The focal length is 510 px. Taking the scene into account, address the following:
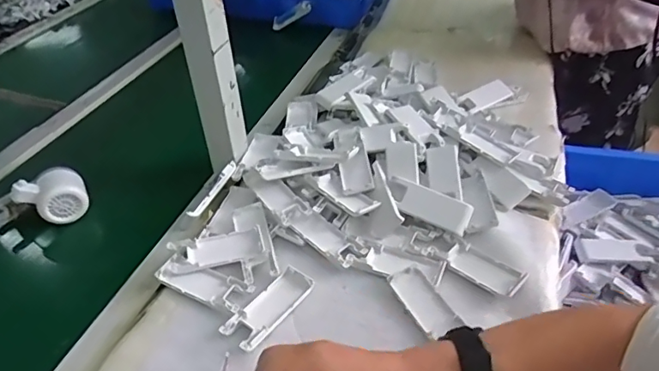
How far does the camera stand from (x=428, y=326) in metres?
0.50

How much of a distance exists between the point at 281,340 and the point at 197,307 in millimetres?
99

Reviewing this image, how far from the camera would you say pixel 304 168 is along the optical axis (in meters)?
0.63

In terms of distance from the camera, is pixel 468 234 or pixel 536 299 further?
pixel 468 234

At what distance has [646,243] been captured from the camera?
2.396ft

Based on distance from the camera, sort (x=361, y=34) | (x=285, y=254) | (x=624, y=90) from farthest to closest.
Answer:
(x=361, y=34)
(x=624, y=90)
(x=285, y=254)

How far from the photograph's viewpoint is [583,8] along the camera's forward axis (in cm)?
82.5

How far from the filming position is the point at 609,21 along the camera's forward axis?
82.0 cm

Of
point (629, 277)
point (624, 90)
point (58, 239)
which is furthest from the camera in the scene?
point (624, 90)

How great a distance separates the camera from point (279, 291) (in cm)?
53.7

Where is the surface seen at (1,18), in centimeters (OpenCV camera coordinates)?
(-70.7, -36.0, 109.2)

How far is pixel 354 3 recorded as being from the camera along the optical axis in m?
0.98

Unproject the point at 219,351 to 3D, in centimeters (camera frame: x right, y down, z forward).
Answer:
(-10.5, 15.8, 48.2)

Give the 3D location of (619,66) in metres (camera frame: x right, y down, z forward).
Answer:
(0.507, -0.207, 0.883)

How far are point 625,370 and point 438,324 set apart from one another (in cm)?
17.2

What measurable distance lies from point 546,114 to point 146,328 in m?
0.63

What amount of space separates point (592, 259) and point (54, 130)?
2.749 ft

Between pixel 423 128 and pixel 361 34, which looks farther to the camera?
pixel 361 34

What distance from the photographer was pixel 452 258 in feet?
1.87

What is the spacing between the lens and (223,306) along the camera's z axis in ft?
1.71

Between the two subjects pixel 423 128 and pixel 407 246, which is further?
pixel 423 128

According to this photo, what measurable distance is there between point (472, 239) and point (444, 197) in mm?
59

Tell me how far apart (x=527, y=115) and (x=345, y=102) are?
0.28m
